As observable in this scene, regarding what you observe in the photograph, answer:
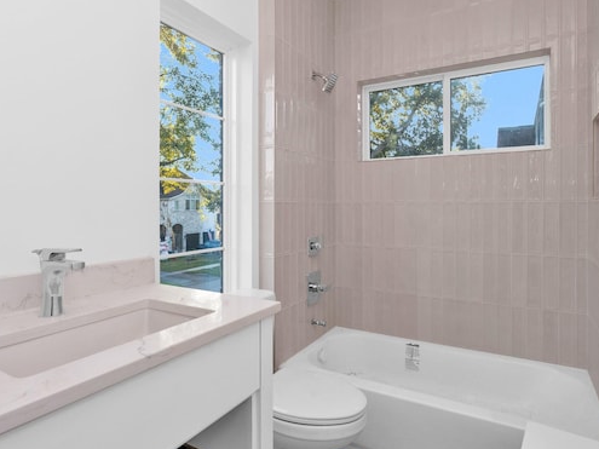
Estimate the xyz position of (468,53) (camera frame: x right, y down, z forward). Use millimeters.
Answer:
(1049, -1053, 2165)

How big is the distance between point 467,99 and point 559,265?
1.16 metres

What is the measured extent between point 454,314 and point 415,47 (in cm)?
174

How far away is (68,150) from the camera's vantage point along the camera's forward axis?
3.91 feet

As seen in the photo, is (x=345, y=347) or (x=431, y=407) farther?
(x=345, y=347)

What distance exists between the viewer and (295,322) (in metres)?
2.21

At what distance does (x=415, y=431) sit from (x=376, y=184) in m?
1.49

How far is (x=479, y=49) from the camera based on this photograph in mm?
2129

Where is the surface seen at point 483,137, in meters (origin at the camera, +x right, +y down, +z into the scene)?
(1.16, -0.55, 2.22)

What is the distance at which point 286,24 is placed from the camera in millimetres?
2069

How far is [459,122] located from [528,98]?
1.35 ft

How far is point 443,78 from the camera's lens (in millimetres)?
2352

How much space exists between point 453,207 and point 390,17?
4.43ft

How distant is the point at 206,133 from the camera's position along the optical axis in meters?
1.85

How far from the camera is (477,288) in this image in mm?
2197

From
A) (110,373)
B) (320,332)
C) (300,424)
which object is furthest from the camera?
(320,332)

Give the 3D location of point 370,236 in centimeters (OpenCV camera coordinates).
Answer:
(51, 8, 255)

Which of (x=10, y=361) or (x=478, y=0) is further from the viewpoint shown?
(x=478, y=0)

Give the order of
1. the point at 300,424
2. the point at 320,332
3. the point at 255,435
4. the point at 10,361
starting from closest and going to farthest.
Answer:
the point at 10,361
the point at 255,435
the point at 300,424
the point at 320,332

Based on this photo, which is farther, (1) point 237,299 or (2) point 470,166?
(2) point 470,166

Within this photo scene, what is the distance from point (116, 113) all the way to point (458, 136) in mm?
1944

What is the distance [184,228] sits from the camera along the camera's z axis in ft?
5.70

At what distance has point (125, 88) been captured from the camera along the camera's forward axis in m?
1.33
